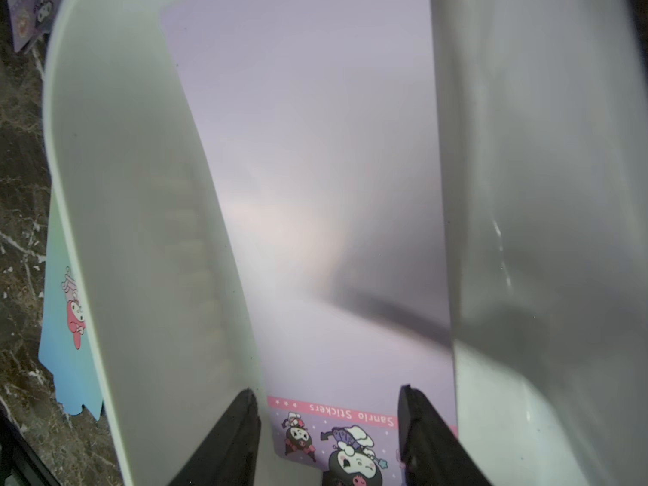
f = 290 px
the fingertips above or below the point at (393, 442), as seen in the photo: Above.
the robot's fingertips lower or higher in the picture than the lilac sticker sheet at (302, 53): Lower.
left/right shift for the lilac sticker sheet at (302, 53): Left: 1 centimeter.
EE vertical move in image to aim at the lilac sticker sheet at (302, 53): Up.
